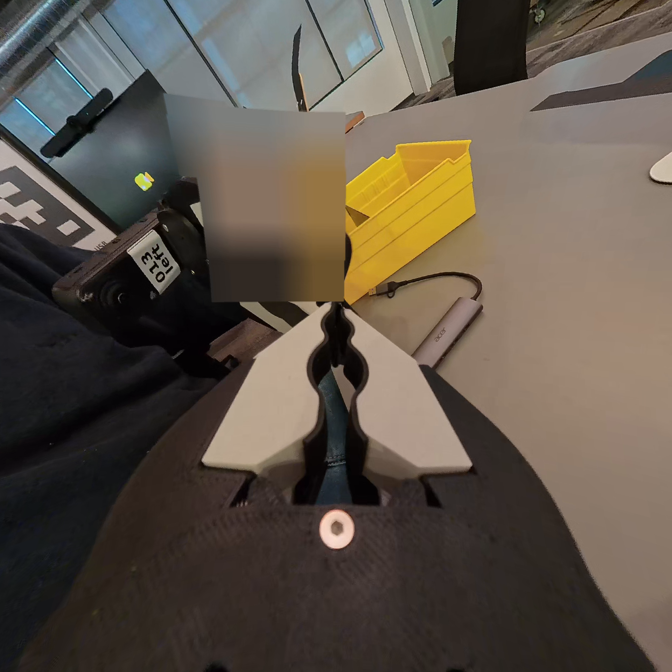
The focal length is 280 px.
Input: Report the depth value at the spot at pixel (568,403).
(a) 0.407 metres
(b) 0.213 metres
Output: b
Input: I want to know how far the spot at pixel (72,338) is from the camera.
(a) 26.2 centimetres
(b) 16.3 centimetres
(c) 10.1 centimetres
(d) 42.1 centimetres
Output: a
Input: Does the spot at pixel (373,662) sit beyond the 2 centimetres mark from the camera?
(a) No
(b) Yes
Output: b
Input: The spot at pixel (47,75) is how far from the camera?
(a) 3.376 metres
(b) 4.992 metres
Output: a
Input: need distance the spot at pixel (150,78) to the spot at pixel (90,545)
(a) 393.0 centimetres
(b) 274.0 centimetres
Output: a
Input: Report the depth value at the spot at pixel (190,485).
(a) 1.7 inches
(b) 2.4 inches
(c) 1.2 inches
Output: b
